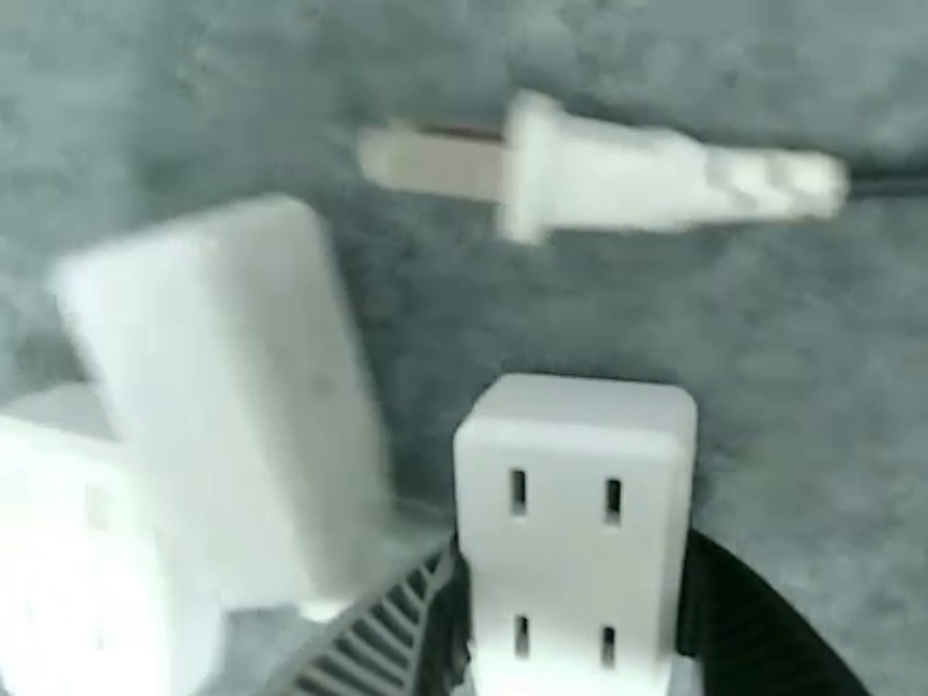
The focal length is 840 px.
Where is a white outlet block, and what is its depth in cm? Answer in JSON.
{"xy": [575, 463], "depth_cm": 11.3}
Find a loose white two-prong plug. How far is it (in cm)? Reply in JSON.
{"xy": [610, 170], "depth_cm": 10.9}
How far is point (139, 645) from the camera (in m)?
0.139
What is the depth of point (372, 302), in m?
0.131
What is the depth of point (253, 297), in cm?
11.4
